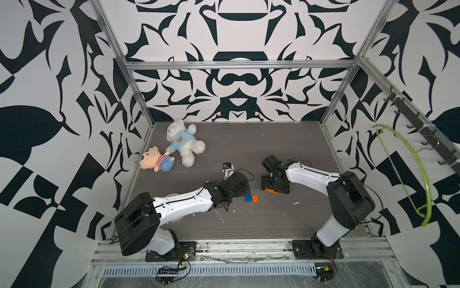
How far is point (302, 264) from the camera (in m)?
0.726
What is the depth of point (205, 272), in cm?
70.9
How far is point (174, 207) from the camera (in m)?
0.473
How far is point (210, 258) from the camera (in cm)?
74.0
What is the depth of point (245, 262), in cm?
73.1
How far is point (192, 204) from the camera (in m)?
0.517
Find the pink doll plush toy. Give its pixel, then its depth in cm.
(165, 162), 93.7 cm
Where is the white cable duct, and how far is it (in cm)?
(252, 270), 71.5 cm
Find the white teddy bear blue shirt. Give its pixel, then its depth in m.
(186, 145), 1.016 m
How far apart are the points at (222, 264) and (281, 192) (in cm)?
38.1
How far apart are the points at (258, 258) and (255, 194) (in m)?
0.265
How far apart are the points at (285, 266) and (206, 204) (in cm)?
45.7
